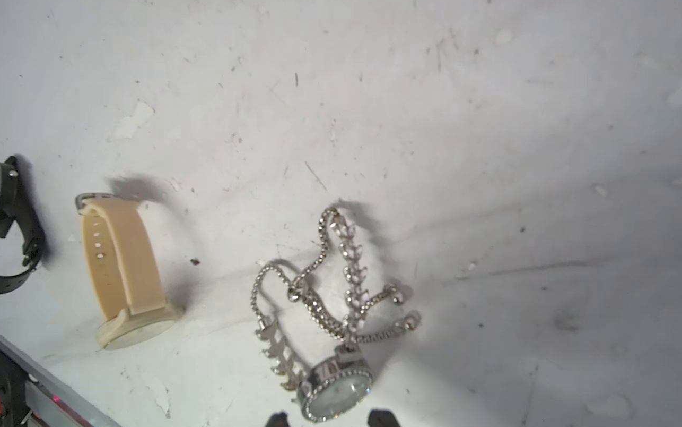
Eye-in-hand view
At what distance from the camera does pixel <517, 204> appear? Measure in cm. 10.2 centimeters.
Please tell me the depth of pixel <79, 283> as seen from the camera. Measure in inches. 8.3 inches.
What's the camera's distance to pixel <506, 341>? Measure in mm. 106 millimeters.
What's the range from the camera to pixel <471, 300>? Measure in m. 0.109 meters.
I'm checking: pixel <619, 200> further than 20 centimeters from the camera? No.
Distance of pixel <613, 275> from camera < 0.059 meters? No.
